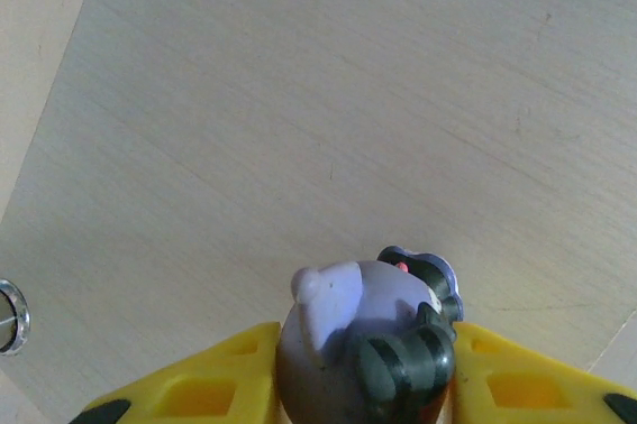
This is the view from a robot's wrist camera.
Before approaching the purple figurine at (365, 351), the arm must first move 0.1 centimeters left and 1.9 centimeters up.
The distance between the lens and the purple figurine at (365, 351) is 6.9 centimeters.
